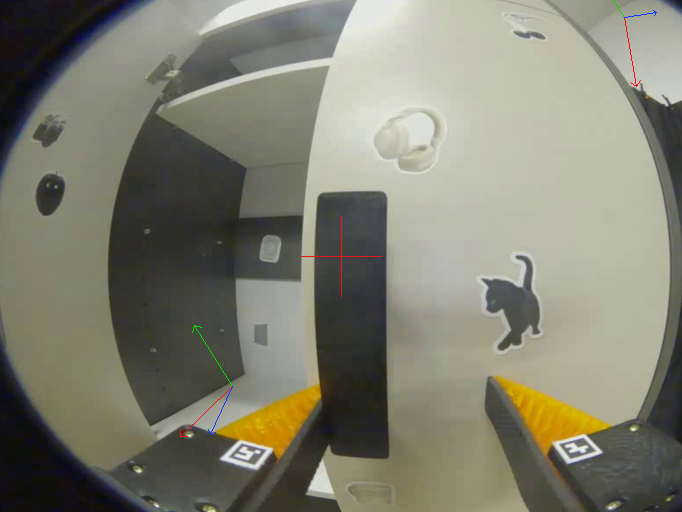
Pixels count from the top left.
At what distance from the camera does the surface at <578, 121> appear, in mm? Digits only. 113
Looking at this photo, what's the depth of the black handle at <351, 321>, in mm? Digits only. 109
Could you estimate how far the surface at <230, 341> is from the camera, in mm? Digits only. 439
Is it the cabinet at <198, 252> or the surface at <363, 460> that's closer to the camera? surface at <363, 460>
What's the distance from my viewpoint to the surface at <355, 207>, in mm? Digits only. 111
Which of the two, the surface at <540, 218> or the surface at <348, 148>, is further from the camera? surface at <348, 148>
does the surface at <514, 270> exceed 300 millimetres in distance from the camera no
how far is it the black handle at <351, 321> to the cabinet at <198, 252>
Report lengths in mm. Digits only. 351
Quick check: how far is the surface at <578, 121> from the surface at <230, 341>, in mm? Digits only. 546
